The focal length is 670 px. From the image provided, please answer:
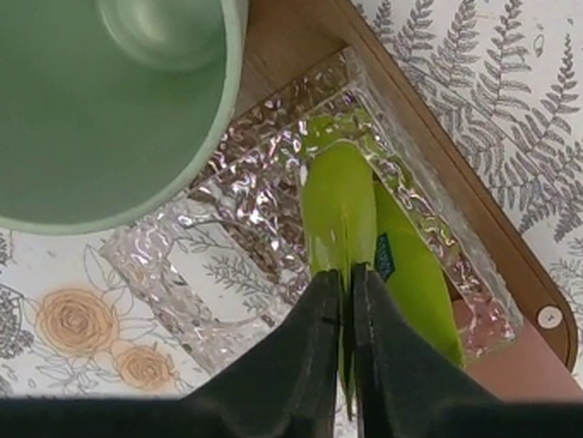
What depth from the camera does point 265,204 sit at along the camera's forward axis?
20.5 centimetres

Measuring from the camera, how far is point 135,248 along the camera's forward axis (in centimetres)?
21.4

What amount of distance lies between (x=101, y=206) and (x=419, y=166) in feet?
0.315

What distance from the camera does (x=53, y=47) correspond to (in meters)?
0.226

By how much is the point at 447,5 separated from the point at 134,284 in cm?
17.3

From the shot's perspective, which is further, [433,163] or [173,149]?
[433,163]

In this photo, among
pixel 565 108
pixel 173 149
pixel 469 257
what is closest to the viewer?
pixel 173 149

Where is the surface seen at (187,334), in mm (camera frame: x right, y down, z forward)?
(-33, 37, 224)

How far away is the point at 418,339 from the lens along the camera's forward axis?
0.101 m

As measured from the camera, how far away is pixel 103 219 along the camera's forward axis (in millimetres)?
158

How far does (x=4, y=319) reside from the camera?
35.4cm

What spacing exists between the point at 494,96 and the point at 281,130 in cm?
13.8

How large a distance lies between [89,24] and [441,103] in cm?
15.0

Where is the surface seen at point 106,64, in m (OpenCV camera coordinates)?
(-0.068, -0.057, 0.254)

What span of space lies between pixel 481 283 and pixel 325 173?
70 millimetres

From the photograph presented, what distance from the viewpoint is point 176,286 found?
0.718 feet

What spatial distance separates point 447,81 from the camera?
11.54 inches

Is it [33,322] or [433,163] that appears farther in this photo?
[33,322]

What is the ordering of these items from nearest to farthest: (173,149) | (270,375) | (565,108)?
(270,375) < (173,149) < (565,108)

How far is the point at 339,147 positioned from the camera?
0.194 meters

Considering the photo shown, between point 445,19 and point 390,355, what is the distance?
0.733 feet

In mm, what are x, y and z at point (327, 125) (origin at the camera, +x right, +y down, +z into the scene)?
(11, -27, 194)

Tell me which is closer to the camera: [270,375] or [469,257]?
[270,375]
